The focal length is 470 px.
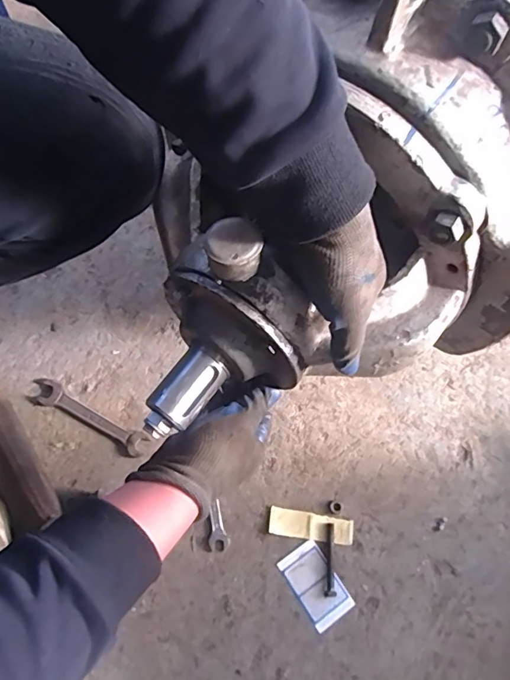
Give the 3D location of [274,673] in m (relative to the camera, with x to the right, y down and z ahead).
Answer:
(0.023, 0.392, 0.554)

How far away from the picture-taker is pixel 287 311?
38.6cm

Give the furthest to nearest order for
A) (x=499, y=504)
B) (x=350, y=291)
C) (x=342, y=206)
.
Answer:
(x=499, y=504) → (x=350, y=291) → (x=342, y=206)

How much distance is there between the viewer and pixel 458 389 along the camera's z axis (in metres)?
0.690

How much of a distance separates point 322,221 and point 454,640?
56.0 cm

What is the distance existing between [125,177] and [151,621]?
0.510m

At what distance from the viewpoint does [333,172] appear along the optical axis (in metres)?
0.287

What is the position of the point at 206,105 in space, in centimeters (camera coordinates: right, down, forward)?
(-2.7, -12.9, 25.8)

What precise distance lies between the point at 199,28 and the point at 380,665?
25.98 inches

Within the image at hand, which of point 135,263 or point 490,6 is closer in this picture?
point 490,6

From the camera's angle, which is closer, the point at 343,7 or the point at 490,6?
the point at 490,6

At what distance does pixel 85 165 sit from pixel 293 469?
0.452 m

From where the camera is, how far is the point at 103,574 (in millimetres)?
322

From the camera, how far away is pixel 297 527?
613 millimetres

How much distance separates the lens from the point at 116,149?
0.371 metres

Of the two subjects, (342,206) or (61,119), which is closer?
(342,206)

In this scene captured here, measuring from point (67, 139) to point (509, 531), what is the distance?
681mm

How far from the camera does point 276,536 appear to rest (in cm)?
60.9

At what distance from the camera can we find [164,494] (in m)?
0.378

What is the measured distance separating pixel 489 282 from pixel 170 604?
514 millimetres

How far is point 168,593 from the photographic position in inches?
22.88

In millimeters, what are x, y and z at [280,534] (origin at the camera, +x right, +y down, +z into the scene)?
(33, 251, 608)

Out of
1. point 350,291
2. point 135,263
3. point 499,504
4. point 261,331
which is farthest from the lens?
point 135,263
